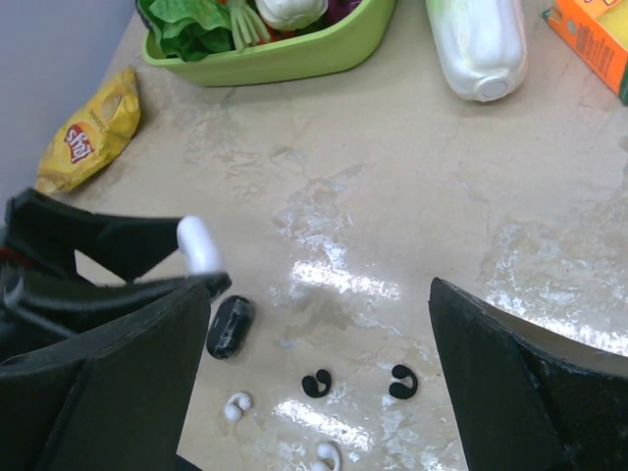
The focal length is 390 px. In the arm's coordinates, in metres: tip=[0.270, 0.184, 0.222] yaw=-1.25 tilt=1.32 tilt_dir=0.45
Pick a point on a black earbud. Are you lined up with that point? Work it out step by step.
Black earbud: pixel (310, 383)
Spot straight below the gripper: (431, 352)
Error right in the image ≈ -0.108 m
Error up in the image ≈ -0.022 m
Image right, in the arm's axes = (cos(yaw), sin(yaw)) = (cos(-1.25), sin(-1.25)) = (0.315, -0.949)
Image up, in the arm's axes = (-sin(yaw), cos(yaw)) = (0.949, 0.315)
Move = error right × image right + error up × image up = -0.108 × (0.315, -0.949) + (-0.022) × (0.949, 0.315) = (-0.055, 0.096) m
Target = tip + move = (0.270, 0.184) + (-0.055, 0.096) = (0.215, 0.280) m
Length of the move = √((-0.055)² + 0.096²) = 0.111 m
Lined up (within 0.02 m)? 0.111 ≥ 0.02, so no
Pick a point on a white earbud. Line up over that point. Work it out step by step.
White earbud: pixel (240, 401)
Spot straight below the gripper: (431, 352)
Error right in the image ≈ -0.184 m
Error up in the image ≈ -0.037 m
Image right, in the arm's axes = (cos(yaw), sin(yaw)) = (cos(-1.25), sin(-1.25)) = (0.315, -0.949)
Image up, in the arm's axes = (-sin(yaw), cos(yaw)) = (0.949, 0.315)
Move = error right × image right + error up × image up = -0.184 × (0.315, -0.949) + (-0.037) × (0.949, 0.315) = (-0.093, 0.163) m
Target = tip + move = (0.270, 0.184) + (-0.093, 0.163) = (0.177, 0.347) m
Length of the move = √((-0.093)² + 0.163²) = 0.188 m
Lined up before moving (within 0.02 m)? 0.188 ≥ 0.02, so no
